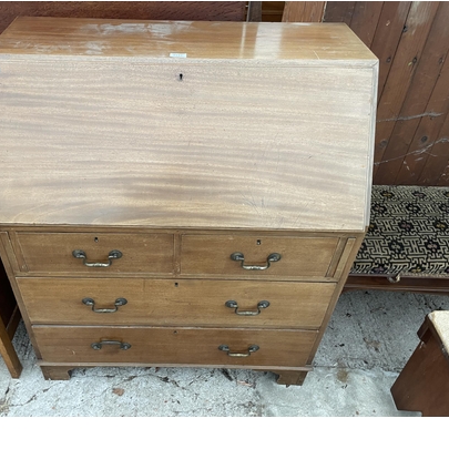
[request] How far does the bottom drawer at (175, 345) extend at its longest? Round it.
[reply] 0.8 meters
[request] How long is the long drawer at (176, 302) please? Round it.
[reply] 0.8 meters
